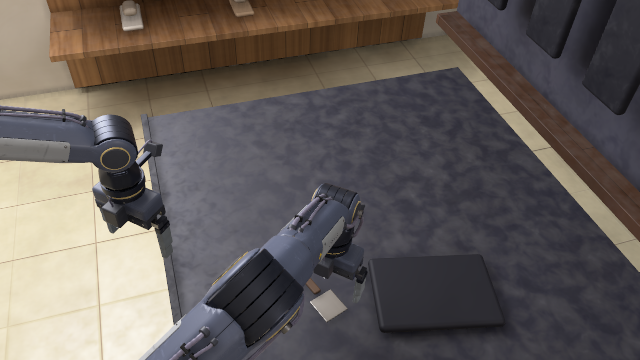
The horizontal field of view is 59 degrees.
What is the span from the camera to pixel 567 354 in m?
1.111

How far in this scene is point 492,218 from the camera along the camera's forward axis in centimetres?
136.6

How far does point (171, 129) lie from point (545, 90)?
3.689 feet

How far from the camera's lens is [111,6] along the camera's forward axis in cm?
264.1

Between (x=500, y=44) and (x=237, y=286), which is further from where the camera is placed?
(x=500, y=44)

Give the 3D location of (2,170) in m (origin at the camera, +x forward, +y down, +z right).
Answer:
(2.495, -0.042, -1.408)

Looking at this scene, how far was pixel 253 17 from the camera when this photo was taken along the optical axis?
261.0cm

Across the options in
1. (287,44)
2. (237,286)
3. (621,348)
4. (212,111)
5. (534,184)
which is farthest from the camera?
(287,44)

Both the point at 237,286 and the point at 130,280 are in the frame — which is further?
the point at 130,280

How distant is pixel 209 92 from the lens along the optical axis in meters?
2.963

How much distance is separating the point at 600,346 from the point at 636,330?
0.096 m

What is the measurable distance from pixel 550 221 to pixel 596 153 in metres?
0.268

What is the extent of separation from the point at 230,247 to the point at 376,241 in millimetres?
335

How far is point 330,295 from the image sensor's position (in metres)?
1.187

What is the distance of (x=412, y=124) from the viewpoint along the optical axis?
161.9 centimetres

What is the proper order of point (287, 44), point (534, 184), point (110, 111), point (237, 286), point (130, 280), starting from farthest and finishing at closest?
1. point (287, 44)
2. point (110, 111)
3. point (130, 280)
4. point (534, 184)
5. point (237, 286)

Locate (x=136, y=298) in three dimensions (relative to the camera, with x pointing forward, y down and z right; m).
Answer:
(2.045, 0.431, -0.667)

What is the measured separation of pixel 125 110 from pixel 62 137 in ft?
7.050

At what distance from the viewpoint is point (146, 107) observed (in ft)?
9.363

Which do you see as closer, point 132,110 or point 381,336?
point 381,336

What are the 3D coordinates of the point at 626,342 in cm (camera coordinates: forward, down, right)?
(113.5, 32.8, 61.8)

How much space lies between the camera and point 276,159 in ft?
4.898

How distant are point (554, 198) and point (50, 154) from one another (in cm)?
116.1
